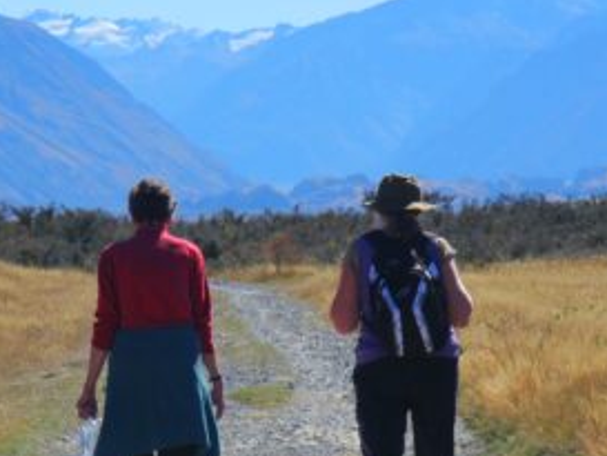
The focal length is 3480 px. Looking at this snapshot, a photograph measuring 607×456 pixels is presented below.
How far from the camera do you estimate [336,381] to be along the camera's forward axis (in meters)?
44.5

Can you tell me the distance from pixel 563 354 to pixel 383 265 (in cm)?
1780

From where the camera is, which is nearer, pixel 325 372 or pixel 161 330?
pixel 161 330

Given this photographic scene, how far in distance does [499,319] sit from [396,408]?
114 feet

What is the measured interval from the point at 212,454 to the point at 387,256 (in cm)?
160

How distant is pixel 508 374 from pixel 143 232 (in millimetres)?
16596

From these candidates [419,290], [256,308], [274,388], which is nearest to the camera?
[419,290]

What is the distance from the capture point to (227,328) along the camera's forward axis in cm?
6511

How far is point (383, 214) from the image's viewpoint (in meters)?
18.5

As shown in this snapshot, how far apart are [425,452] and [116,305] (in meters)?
1.87

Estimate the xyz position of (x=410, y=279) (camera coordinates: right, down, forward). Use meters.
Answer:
(0.56, 0.27, 18.31)

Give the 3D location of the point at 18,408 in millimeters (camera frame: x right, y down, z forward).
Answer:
(-3117, 1972, 38074)

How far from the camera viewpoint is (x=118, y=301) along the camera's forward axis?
18826mm

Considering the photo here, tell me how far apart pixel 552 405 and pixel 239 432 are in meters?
5.04

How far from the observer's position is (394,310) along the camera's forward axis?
1831cm

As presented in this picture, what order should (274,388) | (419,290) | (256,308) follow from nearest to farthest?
(419,290), (274,388), (256,308)

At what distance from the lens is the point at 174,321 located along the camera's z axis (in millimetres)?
18762

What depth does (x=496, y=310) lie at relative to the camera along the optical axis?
58853mm

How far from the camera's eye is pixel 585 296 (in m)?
71.5

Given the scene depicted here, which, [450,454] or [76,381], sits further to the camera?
[76,381]

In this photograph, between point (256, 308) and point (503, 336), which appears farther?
point (256, 308)

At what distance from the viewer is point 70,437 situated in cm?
3448

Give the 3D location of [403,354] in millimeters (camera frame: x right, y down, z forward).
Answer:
(532, 674, 18490)
